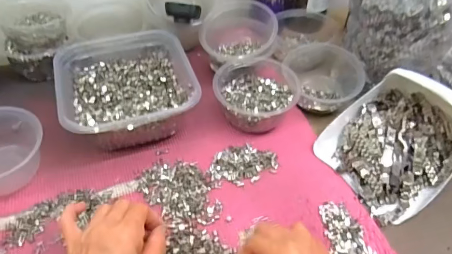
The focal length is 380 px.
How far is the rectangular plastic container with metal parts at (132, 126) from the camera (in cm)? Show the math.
Edges: (55, 91), (202, 91)
Actual size ≈ 20.7 cm
Apparent size = 202 − 55 = 147 px
Distance from the camera = focal length × actual size ÷ apparent size = 380 × 20.7 ÷ 147 = 53.5 cm
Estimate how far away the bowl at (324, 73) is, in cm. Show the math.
Edges: (282, 63), (362, 63)
Actual size ≈ 12.2 cm
Apparent size = 362 − 282 = 80 px
Distance from the camera = focal length × actual size ÷ apparent size = 380 × 12.2 ÷ 80 = 58.0 cm
